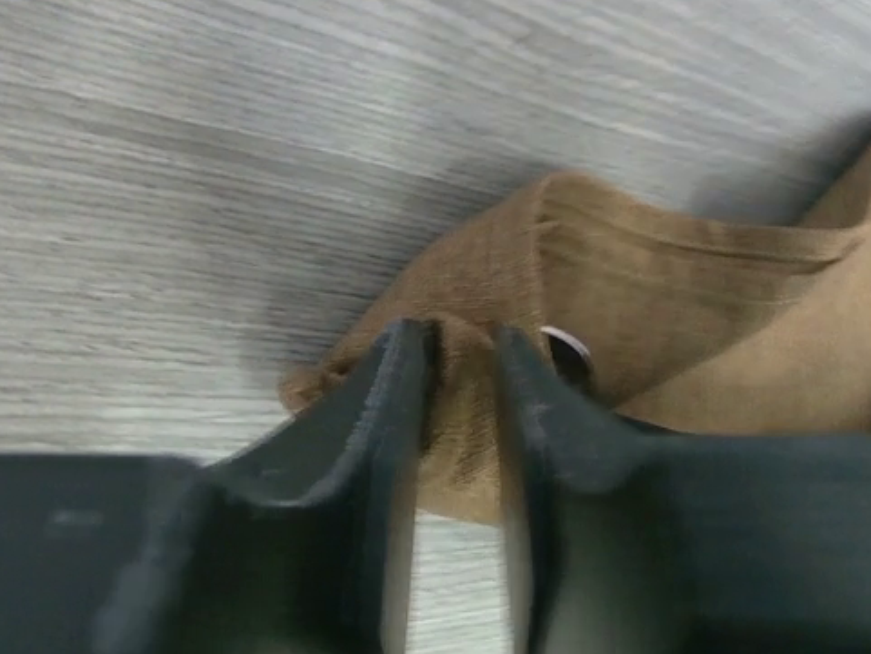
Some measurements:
- Is the cloth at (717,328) positioned less than 20 cm from the arm's fingertips?
- Yep.
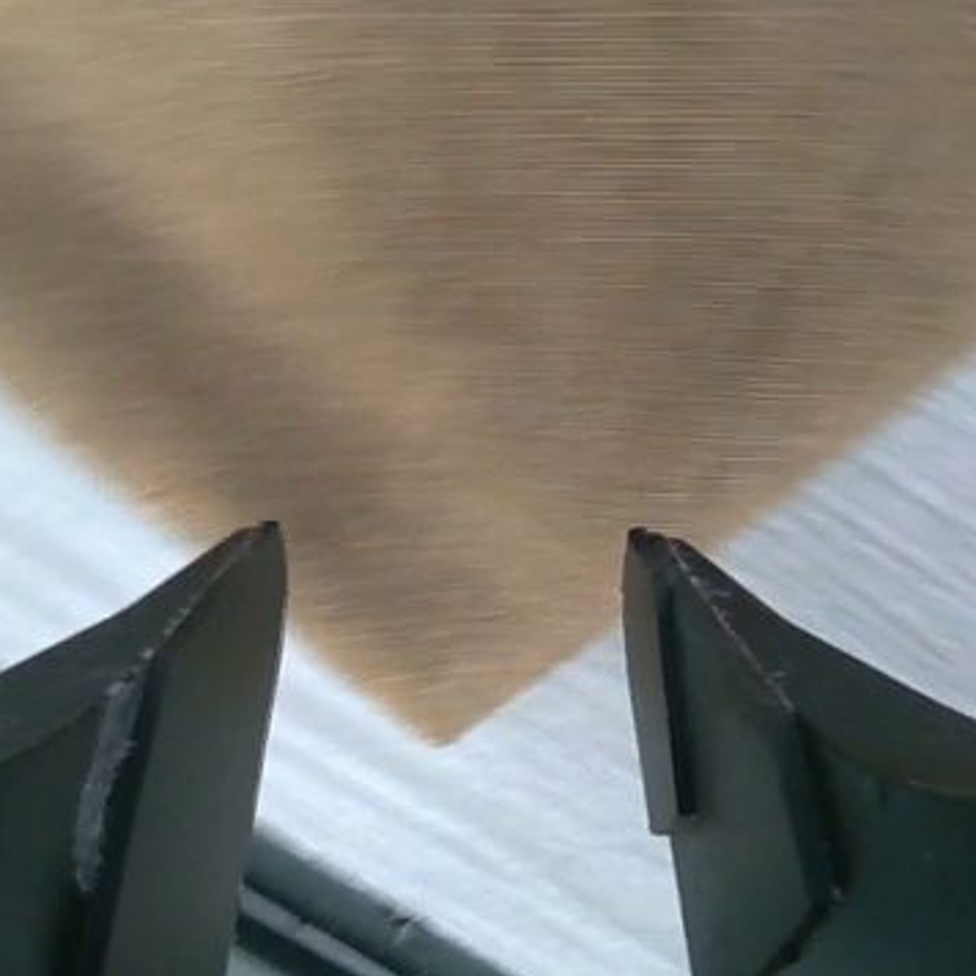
- Is the cloth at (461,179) positioned less than 3.5 cm from the arm's fingertips?
- Nope.
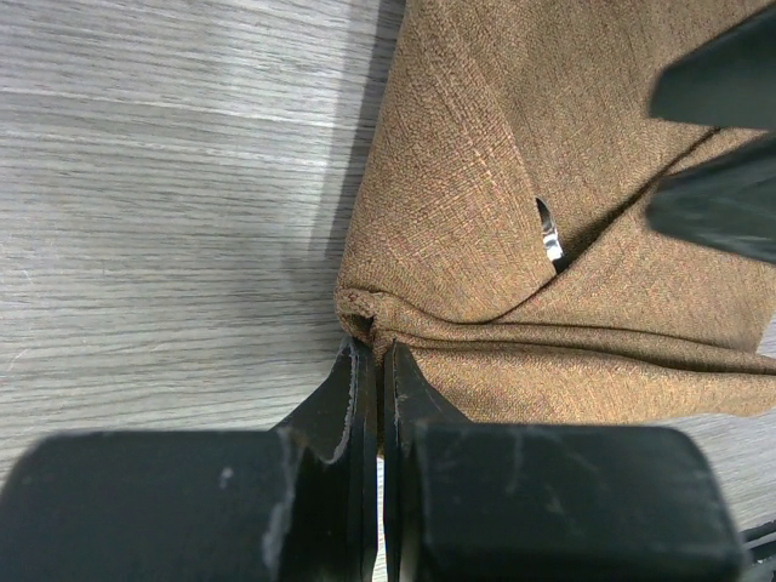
- Is the cloth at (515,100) positioned less than 4 cm from the arm's fingertips?
- Nope.
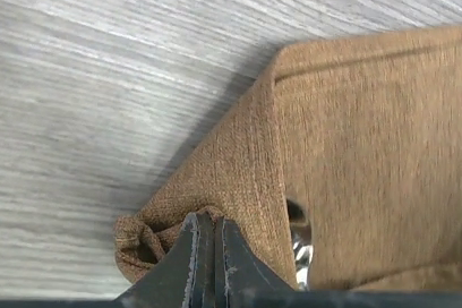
- Is the tan-brown napkin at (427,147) positioned less than 6 cm from the arm's fingertips?
- Nope.
